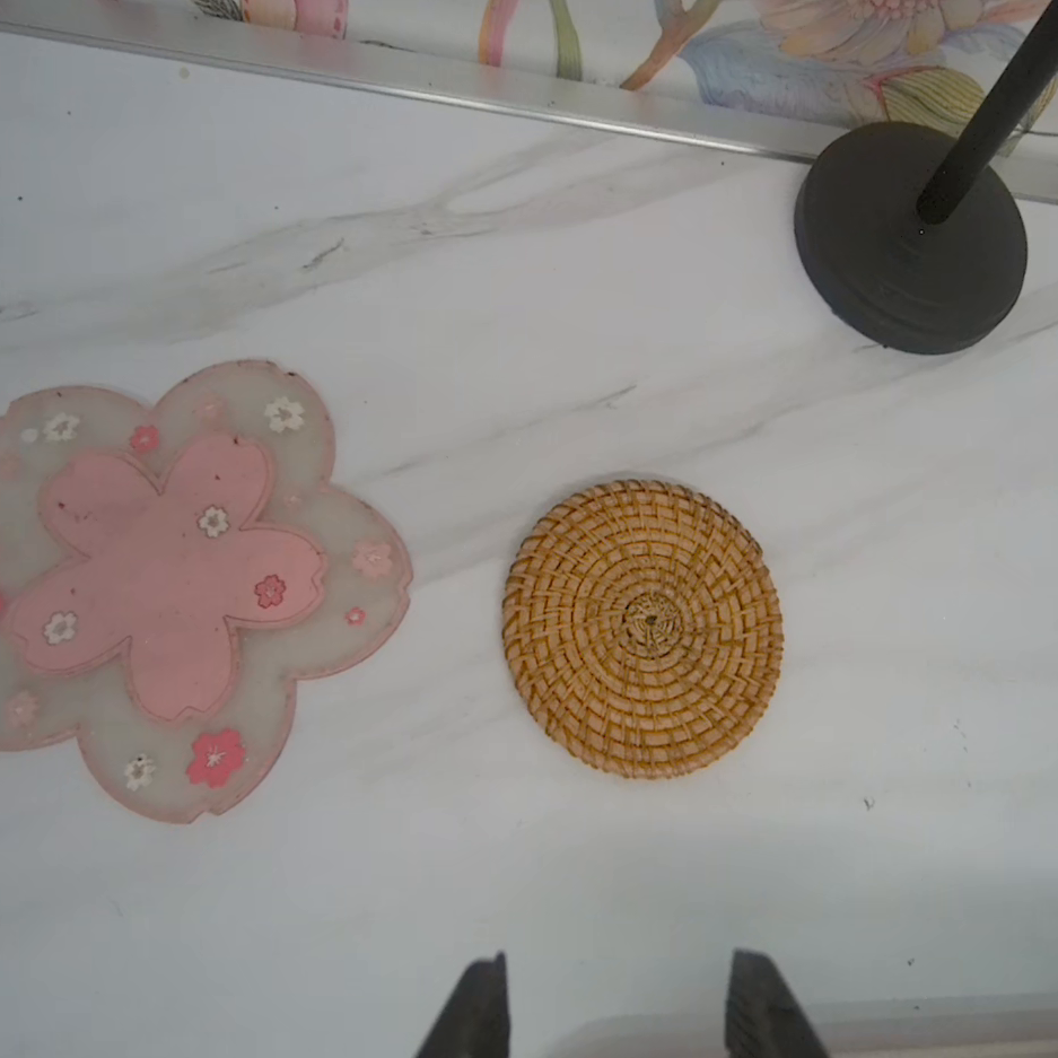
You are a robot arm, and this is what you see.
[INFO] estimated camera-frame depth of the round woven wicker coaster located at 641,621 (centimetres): 28.6
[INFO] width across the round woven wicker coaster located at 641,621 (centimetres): 10.6
